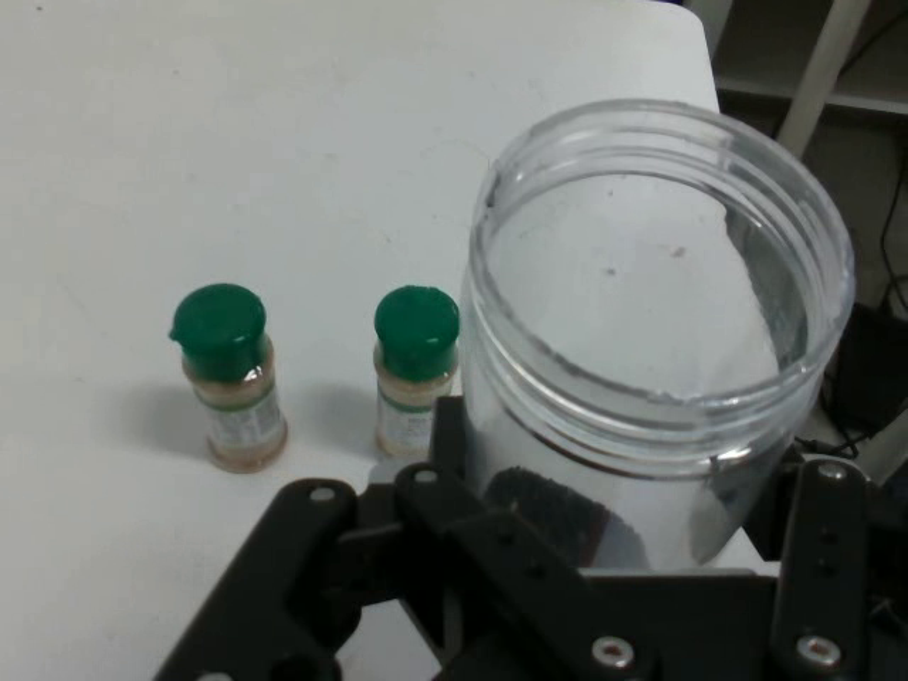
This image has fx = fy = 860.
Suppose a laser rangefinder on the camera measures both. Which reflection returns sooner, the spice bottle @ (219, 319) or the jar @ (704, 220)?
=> the jar
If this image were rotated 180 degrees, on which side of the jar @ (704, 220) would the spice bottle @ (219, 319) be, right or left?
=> right
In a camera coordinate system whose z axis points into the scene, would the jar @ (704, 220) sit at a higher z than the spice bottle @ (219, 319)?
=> no
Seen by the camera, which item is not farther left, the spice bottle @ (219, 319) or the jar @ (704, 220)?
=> the jar
